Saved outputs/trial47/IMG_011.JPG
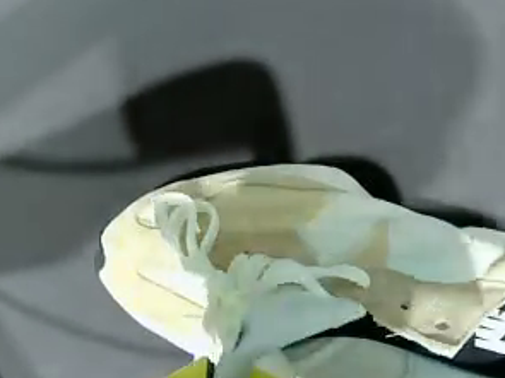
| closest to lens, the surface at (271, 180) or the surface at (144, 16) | surface at (271, 180) |
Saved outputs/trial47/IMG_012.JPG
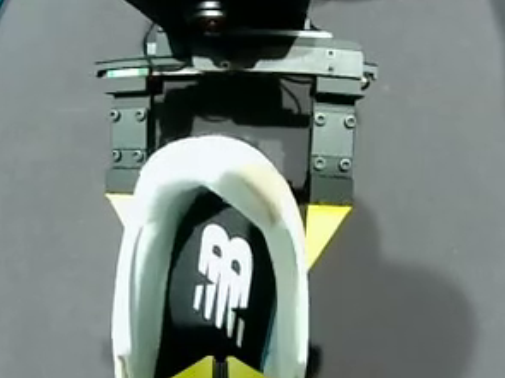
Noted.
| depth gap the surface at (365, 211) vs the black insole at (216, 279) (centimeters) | 4.4 |
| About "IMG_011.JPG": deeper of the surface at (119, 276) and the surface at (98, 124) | surface at (98, 124) |
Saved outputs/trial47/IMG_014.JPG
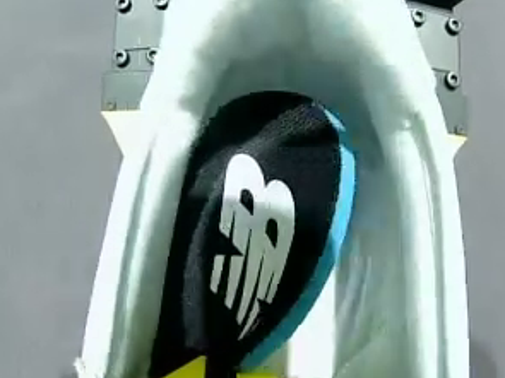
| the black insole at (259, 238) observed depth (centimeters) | 10.9 |
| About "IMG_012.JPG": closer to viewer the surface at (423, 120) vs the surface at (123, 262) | surface at (123, 262) |
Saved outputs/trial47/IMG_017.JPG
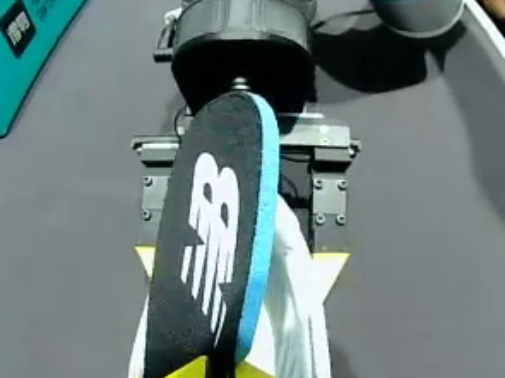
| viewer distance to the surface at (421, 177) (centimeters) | 28.7 |
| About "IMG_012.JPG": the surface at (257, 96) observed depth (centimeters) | 23.7 |
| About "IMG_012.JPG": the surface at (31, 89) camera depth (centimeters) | 25.0 |
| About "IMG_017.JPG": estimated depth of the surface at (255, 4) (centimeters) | 14.8 |
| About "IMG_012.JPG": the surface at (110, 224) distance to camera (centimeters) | 22.6 |
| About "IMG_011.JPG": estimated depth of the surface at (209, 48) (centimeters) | 22.2 |
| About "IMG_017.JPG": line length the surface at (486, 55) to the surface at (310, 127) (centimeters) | 38.1 |
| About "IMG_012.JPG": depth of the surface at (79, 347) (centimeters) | 21.1 |
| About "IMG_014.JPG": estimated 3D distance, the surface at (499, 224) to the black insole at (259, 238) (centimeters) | 13.0 |
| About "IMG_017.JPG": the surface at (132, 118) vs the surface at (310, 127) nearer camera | surface at (310, 127) |
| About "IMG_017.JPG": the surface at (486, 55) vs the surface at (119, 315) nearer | surface at (119, 315) |
